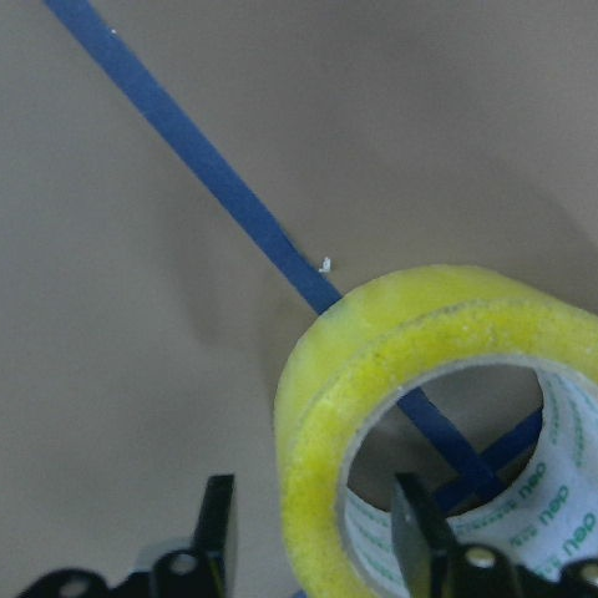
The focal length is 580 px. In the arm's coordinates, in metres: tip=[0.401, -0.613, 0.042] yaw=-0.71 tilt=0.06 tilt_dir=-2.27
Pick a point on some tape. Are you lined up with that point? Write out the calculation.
Tape: at (587, 495)
Where the gripper would land: (313, 507)
Offset right in the picture ≈ 0.085 m
Offset up in the picture ≈ -0.006 m (as if seen from straight overhead; perspective puts the point's pixel above the landing spot)
Picture right, in the arm's axes = (cos(yaw), sin(yaw)) = (cos(-0.71), sin(-0.71)) = (0.758, -0.652)
Picture up, in the arm's axes = (-sin(yaw), cos(yaw)) = (0.652, 0.758)
Move = offset right * picture right + offset up * picture up = 0.085 * (0.758, -0.652) + (-0.006) * (0.652, 0.758) = (0.061, -0.060) m
New position = tip + move = (0.401, -0.613) + (0.061, -0.060) = (0.462, -0.673) m
Length of the move = sqrt(0.061^2 + (-0.060)^2) = 0.086 m
Lined up (within 0.02 m)? 0.086 >= 0.02, so no
